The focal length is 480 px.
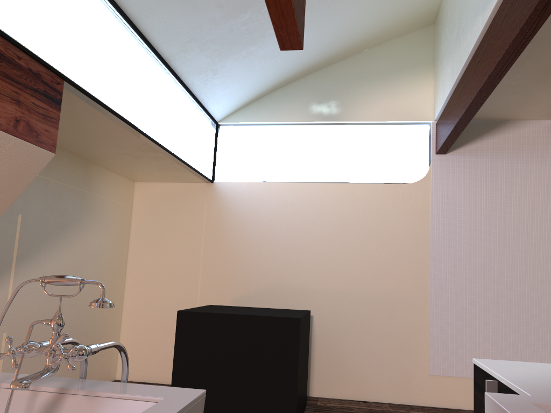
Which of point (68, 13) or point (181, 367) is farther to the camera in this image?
point (181, 367)

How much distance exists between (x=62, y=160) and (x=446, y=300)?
3324 mm

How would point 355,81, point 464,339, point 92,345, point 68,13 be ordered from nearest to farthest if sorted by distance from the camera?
point 92,345 < point 68,13 < point 464,339 < point 355,81

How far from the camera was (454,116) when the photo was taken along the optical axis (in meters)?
3.55

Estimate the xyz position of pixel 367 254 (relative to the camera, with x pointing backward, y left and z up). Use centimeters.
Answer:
(-429, -83, -26)

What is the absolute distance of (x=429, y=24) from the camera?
4.55m

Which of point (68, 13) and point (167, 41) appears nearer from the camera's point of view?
point (68, 13)

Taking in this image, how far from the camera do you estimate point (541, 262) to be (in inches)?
159

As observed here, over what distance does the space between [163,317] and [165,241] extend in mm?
721

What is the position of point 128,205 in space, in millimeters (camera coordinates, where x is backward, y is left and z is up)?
(-4613, 1424, 192)

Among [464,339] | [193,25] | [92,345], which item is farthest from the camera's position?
[464,339]

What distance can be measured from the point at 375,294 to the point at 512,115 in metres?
1.97

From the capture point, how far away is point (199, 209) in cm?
459

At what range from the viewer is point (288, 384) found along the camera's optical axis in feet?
10.5

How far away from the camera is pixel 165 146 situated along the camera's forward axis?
11.7 feet

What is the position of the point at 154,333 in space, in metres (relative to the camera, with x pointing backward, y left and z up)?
(-4.52, 1.14, -1.02)

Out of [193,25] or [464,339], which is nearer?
[193,25]

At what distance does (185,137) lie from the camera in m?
3.96

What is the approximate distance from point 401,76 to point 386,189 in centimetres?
111

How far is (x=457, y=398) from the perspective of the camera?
4054mm

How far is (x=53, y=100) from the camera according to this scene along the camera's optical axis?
2.17 metres

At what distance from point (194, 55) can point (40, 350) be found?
2.69m

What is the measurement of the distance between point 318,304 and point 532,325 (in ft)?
5.89
